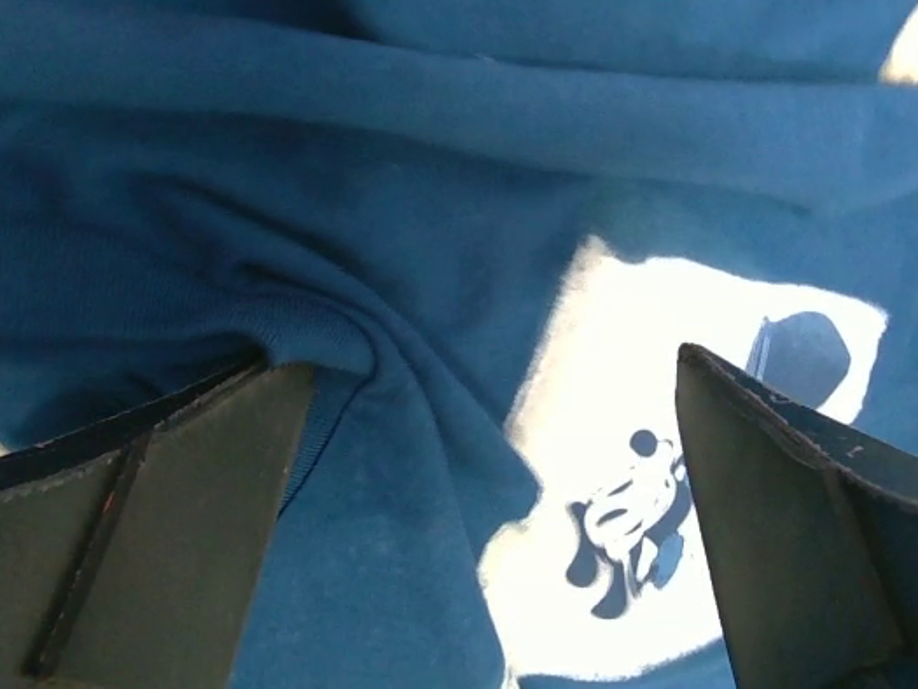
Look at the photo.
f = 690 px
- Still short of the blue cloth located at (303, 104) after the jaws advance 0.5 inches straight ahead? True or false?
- True.
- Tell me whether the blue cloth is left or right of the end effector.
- Left.
